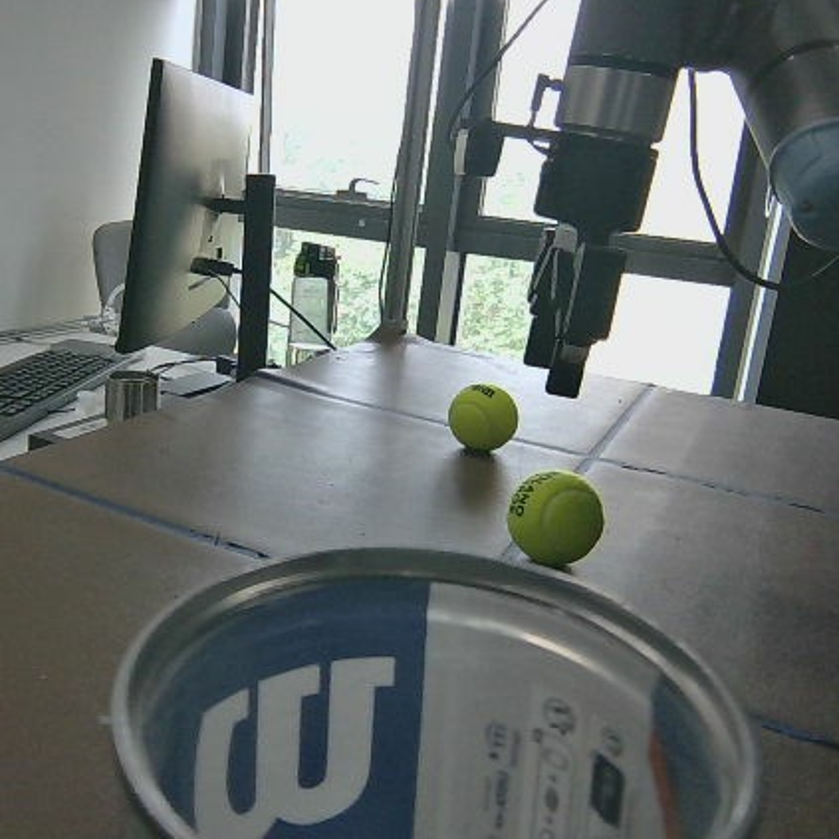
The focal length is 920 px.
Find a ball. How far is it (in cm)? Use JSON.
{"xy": [558, 510], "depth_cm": 63.8}
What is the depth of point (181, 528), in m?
0.662
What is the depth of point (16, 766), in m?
0.402
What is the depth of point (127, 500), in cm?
70.2
